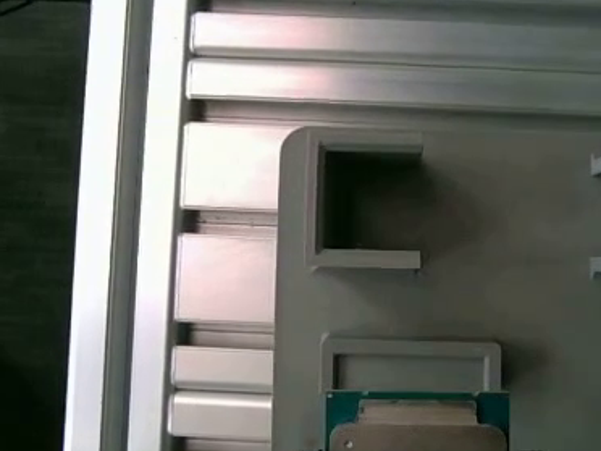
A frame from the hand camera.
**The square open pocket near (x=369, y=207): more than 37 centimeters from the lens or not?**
No.

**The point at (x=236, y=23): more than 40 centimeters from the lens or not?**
No.

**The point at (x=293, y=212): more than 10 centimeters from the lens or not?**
Yes.

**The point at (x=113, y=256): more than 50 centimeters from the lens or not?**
No.

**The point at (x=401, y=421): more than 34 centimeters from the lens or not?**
No.

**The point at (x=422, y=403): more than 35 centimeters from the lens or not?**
No.

